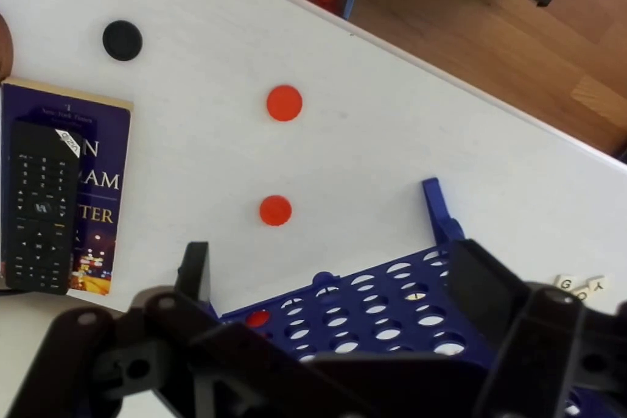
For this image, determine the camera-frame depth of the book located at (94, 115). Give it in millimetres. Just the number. 376
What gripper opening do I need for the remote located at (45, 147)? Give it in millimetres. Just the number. 56
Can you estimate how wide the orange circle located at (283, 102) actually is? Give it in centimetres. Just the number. 3.1
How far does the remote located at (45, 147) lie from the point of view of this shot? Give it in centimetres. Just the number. 35.7
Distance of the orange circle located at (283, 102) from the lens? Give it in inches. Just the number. 15.6
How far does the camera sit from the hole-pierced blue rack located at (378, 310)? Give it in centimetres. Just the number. 37.8
